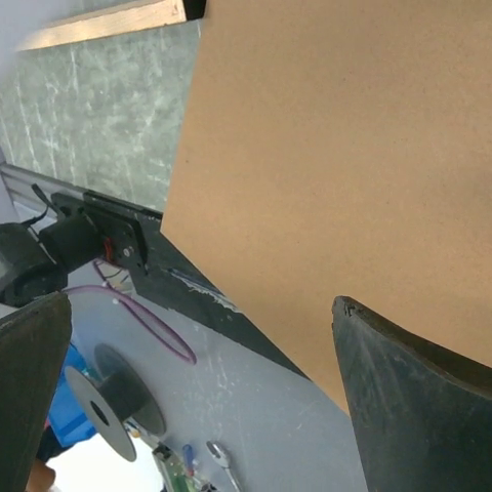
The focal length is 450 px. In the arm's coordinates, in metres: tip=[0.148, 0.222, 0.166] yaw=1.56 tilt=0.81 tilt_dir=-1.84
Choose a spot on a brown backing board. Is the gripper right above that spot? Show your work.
Brown backing board: pixel (409, 168)
Going straight down, the gripper lands at: (415, 150)
Error right in the image ~ 0.000 m
Error up in the image ~ -0.010 m
Image right, in the arm's axes = (cos(yaw), sin(yaw)) = (cos(1.56), sin(1.56)) = (0.011, 1.000)
Image up, in the arm's axes = (-sin(yaw), cos(yaw)) = (-1.000, 0.011)
Move = error right * image right + error up * image up = 0.000 * (0.011, 1.000) + (-0.010) * (-1.000, 0.011) = (0.010, 0.000) m
New position = tip + move = (0.148, 0.222) + (0.010, 0.000) = (0.158, 0.222) m
Length of the move = sqrt(0.010**2 + 0.000**2) = 0.010 m
Lined up (within 0.02 m)? 0.010 < 0.02, so yes
